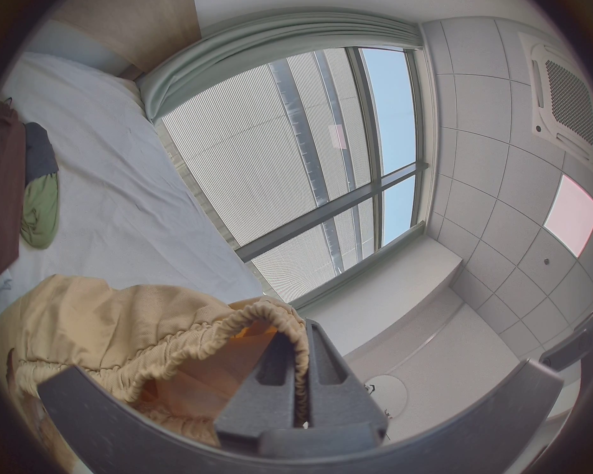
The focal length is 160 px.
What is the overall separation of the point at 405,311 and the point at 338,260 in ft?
3.492

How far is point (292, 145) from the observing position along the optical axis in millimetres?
1202

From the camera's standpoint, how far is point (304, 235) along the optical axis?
5.323 feet

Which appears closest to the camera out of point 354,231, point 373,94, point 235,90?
point 235,90

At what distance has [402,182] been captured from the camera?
180.6 cm

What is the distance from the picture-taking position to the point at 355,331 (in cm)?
170.1

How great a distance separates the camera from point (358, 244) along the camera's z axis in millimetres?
2028

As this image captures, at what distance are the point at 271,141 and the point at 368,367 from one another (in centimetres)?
294.8

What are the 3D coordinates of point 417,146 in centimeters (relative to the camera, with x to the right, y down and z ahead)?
(158.6, -118.5, 167.2)

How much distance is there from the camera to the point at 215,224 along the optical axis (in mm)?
1313

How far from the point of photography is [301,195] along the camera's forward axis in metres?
1.491

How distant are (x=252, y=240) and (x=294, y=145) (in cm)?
93.5

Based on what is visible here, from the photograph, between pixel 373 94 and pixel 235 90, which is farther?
pixel 373 94

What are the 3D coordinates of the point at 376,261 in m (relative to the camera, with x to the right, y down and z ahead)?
(1.104, 0.337, 2.131)

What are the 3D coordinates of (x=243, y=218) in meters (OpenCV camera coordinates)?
(-0.461, -0.165, 1.396)

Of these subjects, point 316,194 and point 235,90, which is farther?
point 316,194

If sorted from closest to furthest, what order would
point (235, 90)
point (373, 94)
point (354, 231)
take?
1. point (235, 90)
2. point (373, 94)
3. point (354, 231)

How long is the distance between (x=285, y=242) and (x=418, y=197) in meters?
2.100

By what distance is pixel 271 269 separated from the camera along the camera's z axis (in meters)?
1.693

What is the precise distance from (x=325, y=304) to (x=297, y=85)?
2.299 m

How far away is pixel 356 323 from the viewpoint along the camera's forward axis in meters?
1.762

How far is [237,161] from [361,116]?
1.202m

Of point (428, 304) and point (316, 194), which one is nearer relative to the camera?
point (316, 194)
